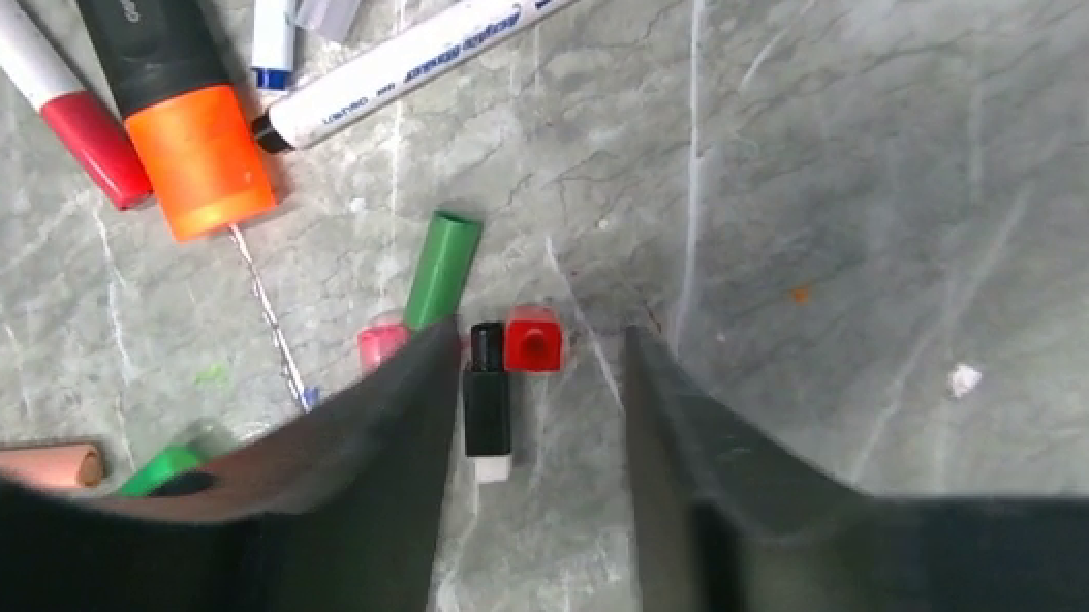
Q: What's the pink cap at (77,116)'s width? In mm, please.
A: It's about 12 mm across.
Q: I need the actual distance from the pink cap at (77,116) to the green end plug at (455,234), not the on-screen one. In mm, please.
A: I get 98 mm.
Q: How long is the pink cap at (77,116), measured along its longest visible side? In mm, please.
A: close to 32 mm
